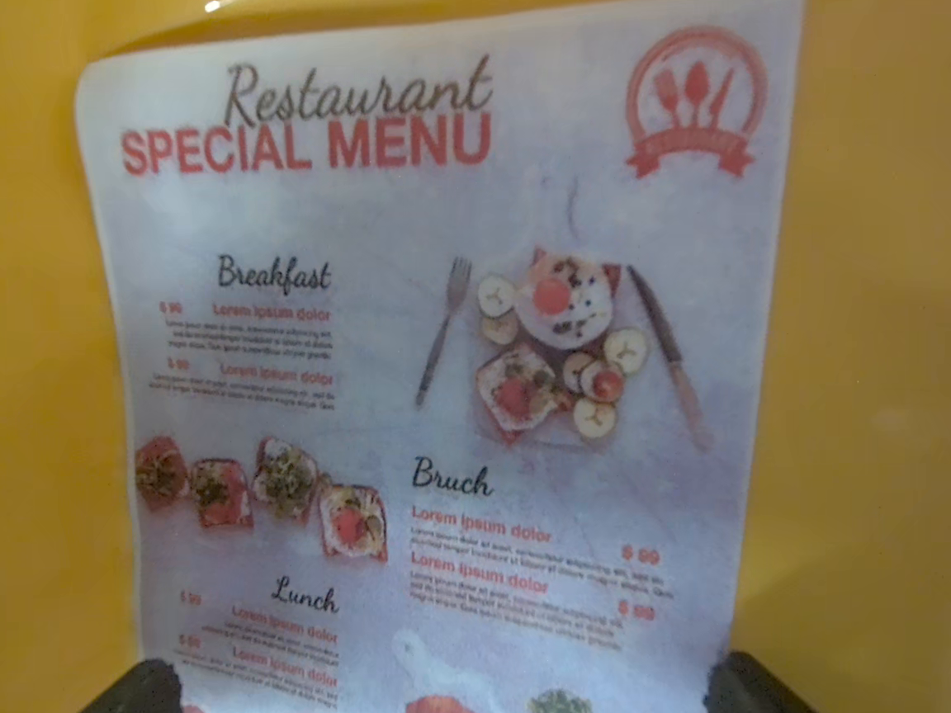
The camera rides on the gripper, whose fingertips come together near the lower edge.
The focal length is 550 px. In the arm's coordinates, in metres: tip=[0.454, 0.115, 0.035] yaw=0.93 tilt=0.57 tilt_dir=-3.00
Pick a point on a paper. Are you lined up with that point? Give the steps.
Paper: pixel (436, 236)
Where the gripper would land: (490, 642)
Offset right in the image: about -0.007 m
Offset up in the image: about 0.077 m
Image right, in the arm's axes = (cos(yaw), sin(yaw)) = (cos(0.93), sin(0.93)) = (0.598, 0.802)
Image up, in the arm's axes = (-sin(yaw), cos(yaw)) = (-0.802, 0.598)
Move = offset right * image right + offset up * image up = -0.007 * (0.598, 0.802) + 0.077 * (-0.802, 0.598) = (-0.066, 0.040) m
Target = tip + move = (0.454, 0.115) + (-0.066, 0.040) = (0.388, 0.155) m
Distance to move = sqrt((-0.066)^2 + 0.040^2) = 0.077 m
Lined up (within 0.02 m)? 0.077 >= 0.02, so no
